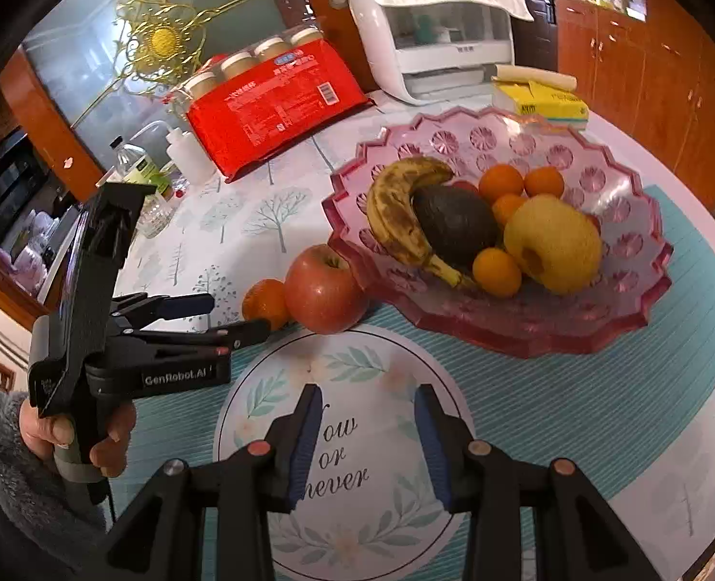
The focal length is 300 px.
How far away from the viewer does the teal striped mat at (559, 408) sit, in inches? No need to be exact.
It's 6 in away.
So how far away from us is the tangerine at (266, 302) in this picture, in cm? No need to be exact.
That's 22 cm.
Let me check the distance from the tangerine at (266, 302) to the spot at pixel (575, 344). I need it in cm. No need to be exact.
Around 21 cm.
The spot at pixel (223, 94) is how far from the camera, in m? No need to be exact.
Looks like 0.35 m.
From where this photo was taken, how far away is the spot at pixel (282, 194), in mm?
It's roughly 372 mm from the lens.
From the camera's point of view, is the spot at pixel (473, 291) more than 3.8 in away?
Yes.
